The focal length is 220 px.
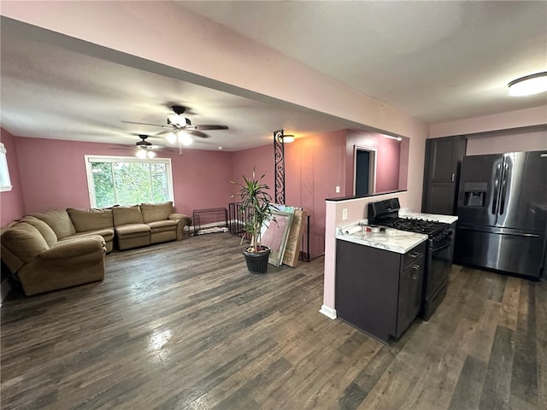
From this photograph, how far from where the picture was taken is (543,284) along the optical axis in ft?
9.78

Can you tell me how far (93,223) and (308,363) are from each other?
5.23 metres

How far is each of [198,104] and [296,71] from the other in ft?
4.53

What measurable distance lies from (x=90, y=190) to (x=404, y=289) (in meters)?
6.39

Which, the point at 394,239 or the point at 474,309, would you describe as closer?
the point at 394,239

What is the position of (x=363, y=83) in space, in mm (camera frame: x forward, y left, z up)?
(2287, -939, 1268)

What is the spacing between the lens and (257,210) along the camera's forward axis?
3512 mm

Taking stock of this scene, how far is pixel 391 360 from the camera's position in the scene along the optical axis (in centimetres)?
184

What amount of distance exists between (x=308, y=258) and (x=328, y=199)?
2.04 m

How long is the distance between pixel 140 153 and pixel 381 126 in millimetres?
5145

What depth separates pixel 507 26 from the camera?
145 centimetres

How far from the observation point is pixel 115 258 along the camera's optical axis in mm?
4344

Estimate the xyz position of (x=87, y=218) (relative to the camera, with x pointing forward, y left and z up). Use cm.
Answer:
(475, 402, -29)

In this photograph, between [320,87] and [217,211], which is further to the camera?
[217,211]

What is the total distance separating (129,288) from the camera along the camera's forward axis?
10.3 ft

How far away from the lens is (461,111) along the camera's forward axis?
10.7 feet

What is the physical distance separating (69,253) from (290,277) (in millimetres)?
3169

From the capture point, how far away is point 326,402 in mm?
1493

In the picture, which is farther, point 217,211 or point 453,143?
point 217,211

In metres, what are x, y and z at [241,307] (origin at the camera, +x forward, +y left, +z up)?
(2.63, 0.38, -1.22)

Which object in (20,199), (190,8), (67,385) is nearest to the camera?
(190,8)

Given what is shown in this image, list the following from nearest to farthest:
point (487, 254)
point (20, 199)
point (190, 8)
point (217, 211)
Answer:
point (190, 8), point (487, 254), point (20, 199), point (217, 211)

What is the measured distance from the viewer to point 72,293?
3.04 metres
